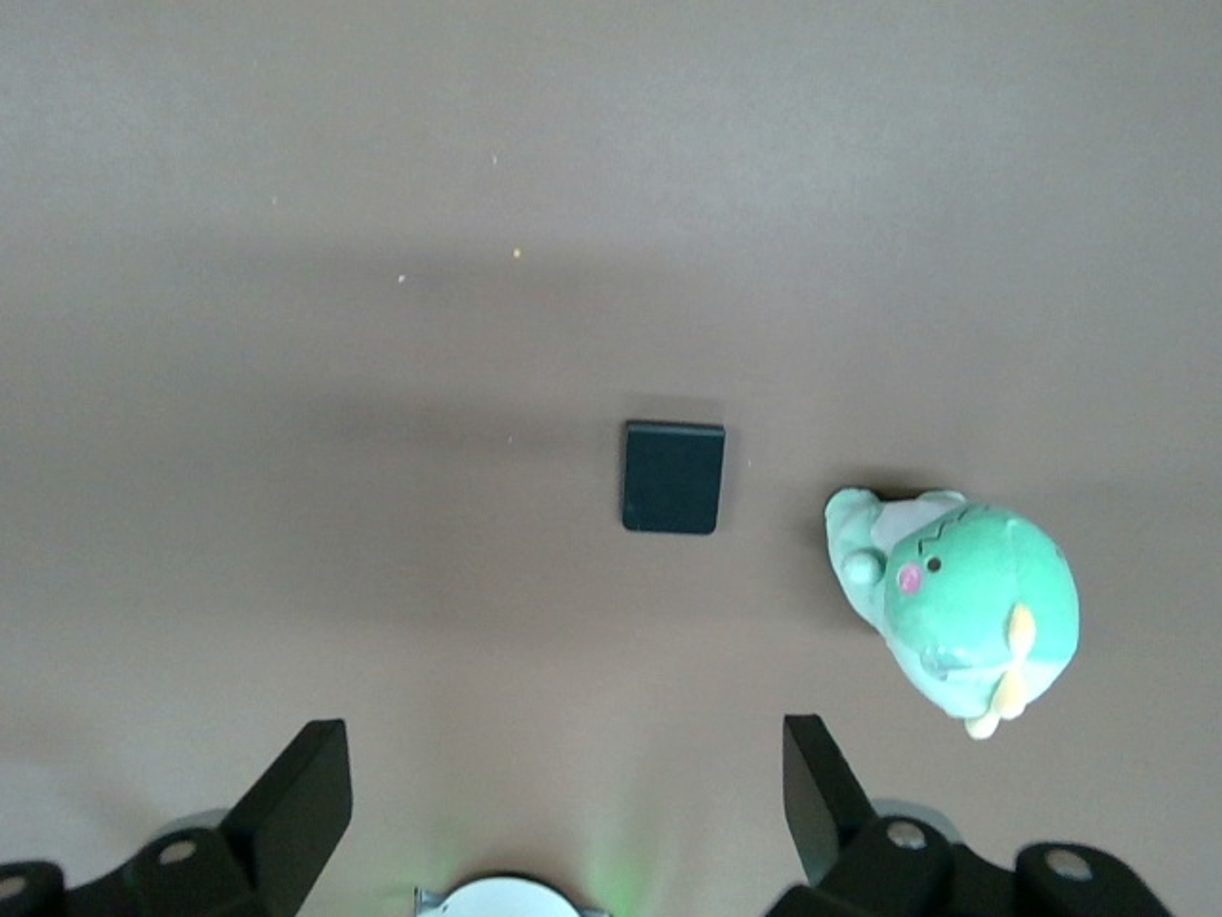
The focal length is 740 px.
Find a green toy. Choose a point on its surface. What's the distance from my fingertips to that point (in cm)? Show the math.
Where the fingertips would meet: pixel (566, 730), depth: about 16.4 cm
Green toy: pixel (969, 593), depth: about 39.1 cm
Ahead = object depth - fingertip depth = 39.1 - 16.4 = 22.7 cm
Right of the fingertips: about 19.9 cm
Down from the fingertips: about 1.0 cm
Total distance = sqrt(ahead^2 + right^2 + down^2) = sqrt(22.7^2 + 19.9^2 + 1.0^2) = 30.2 cm
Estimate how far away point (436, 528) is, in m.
0.58
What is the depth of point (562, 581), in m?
0.59
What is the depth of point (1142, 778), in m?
0.63
